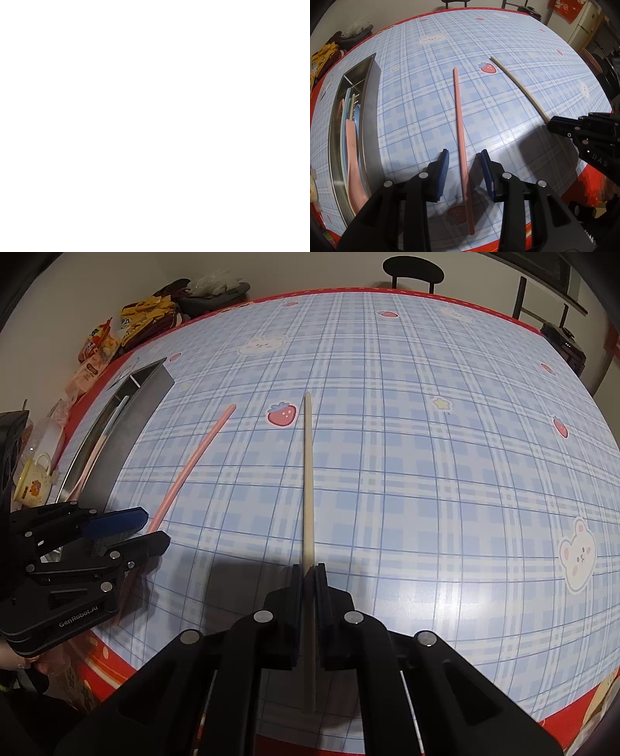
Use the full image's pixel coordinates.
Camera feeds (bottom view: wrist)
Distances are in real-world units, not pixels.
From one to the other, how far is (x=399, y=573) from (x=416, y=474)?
65 mm

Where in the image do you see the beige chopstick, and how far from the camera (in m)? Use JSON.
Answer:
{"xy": [308, 484], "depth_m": 0.151}

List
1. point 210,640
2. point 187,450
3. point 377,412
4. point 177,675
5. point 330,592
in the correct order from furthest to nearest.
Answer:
1. point 187,450
2. point 377,412
3. point 330,592
4. point 210,640
5. point 177,675

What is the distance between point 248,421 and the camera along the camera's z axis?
189 millimetres

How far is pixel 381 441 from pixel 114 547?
0.627ft

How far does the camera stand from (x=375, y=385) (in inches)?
7.15

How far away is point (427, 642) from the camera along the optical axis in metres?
0.063

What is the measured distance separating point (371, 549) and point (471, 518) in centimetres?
6.9

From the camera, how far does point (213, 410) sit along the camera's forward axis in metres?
0.207

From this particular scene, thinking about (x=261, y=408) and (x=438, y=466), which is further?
(x=261, y=408)

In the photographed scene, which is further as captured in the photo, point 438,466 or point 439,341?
point 439,341

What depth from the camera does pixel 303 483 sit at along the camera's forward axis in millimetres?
155

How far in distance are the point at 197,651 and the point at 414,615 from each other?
0.351 feet

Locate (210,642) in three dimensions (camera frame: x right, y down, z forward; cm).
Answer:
(-3.4, 4.6, 6.9)

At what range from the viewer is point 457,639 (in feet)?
0.329

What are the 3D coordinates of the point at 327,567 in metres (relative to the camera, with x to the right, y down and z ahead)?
(0.011, 0.032, 0.132)

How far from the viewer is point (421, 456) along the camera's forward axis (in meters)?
0.148

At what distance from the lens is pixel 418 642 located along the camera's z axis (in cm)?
6.5

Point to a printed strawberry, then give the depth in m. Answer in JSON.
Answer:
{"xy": [281, 414], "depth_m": 0.184}
